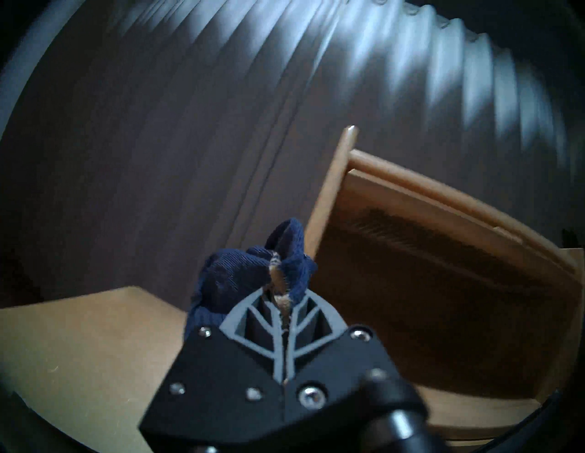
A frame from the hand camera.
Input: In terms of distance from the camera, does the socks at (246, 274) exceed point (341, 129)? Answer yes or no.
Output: No
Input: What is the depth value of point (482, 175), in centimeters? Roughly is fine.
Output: Roughly 107 cm
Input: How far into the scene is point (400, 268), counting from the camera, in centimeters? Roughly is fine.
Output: Roughly 49 cm
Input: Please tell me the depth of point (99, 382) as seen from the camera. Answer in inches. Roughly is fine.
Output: Roughly 9 in
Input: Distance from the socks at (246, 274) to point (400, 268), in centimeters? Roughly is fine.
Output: Roughly 47 cm
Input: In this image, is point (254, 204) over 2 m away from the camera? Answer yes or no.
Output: No
